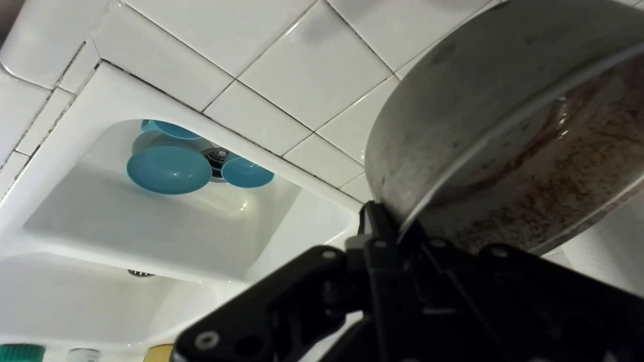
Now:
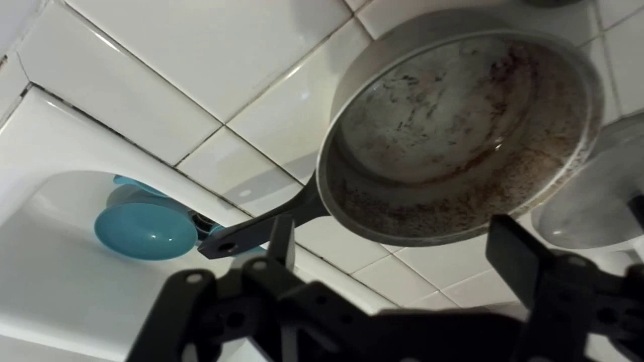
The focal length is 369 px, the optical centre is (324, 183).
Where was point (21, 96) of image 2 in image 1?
[94, 69]
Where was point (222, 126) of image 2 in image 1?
[234, 80]
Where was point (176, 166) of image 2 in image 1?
[203, 111]
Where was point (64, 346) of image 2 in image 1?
[117, 263]
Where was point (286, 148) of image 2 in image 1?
[282, 93]
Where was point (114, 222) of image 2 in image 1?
[143, 163]
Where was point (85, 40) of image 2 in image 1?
[139, 27]
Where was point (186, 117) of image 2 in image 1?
[210, 76]
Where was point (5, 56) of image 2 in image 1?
[84, 42]
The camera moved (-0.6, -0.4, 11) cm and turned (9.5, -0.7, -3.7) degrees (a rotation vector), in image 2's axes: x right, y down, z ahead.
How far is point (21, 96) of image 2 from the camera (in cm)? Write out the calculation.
In image 1: (94, 69)
Lens distortion: small
Corrected for the turn = (94, 69) rotated by (-9.5, 0.7, 3.7) degrees = (114, 120)
Shift in x = 114 - 21 = 93 px
Pixels from centre = 114 - 324 = -210 px
Depth = (focal length * move right - pixels from centre * move ahead) / shift = (369 * (-0.6) - (-210) * 11) / 93 = (-221.4 - (-2310)) / 93 = 2088.6 / 93 = 22.5 cm
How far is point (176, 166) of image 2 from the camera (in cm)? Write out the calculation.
In image 1: (203, 111)
Lens distortion: small
Corrected for the turn = (203, 111) rotated by (-9.5, 0.7, 3.7) degrees = (213, 166)
Shift in x = 213 - 176 = 37 px
Pixels from centre = 213 - 324 = -111 px
Depth = (focal length * move right - pixels from centre * move ahead) / shift = (369 * (-0.6) - (-111) * 11) / 37 = (-221.4 - (-1221)) / 37 = 999.6 / 37 = 27.0 cm
